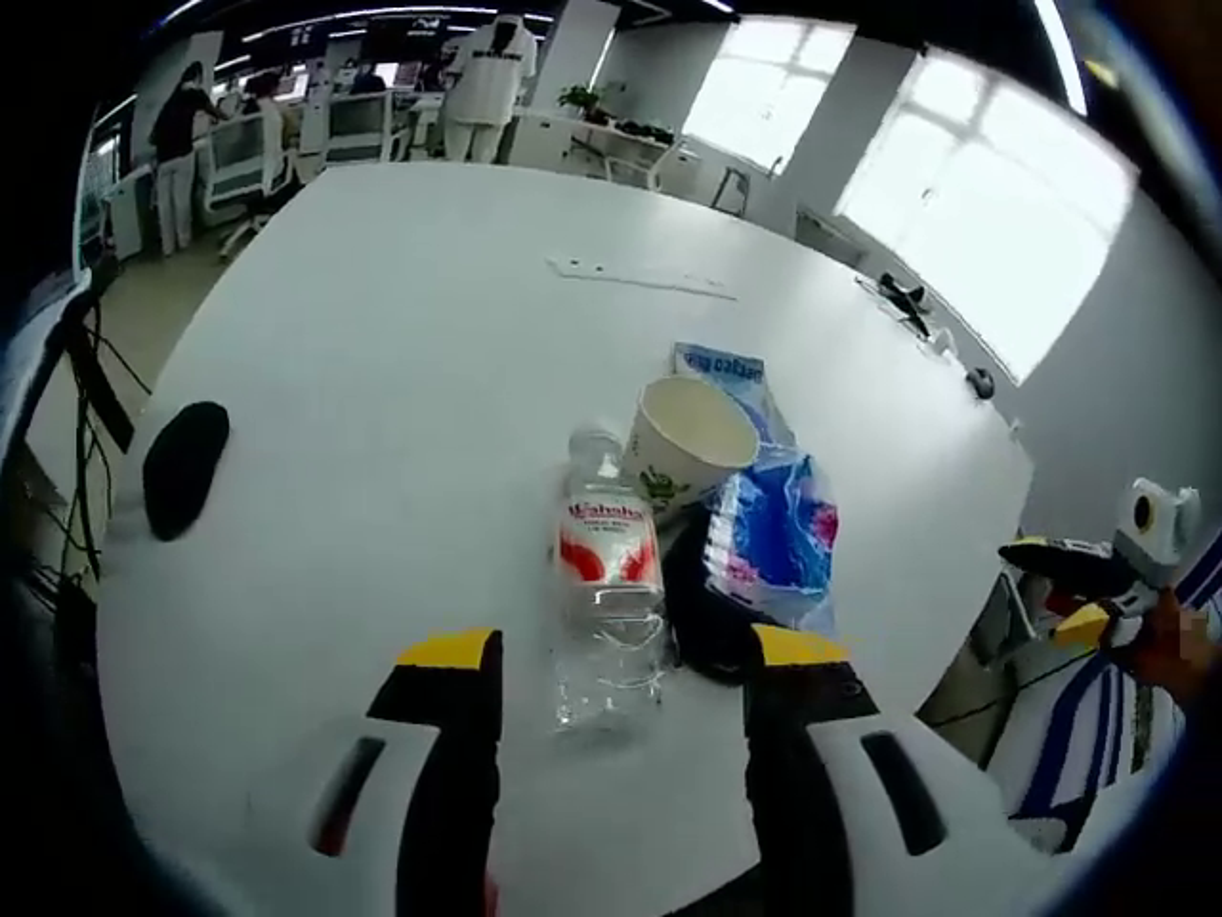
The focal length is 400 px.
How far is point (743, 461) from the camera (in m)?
0.214
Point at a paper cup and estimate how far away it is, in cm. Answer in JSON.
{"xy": [697, 459], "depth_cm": 19.9}
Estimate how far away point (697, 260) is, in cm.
62.9
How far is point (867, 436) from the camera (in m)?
0.456
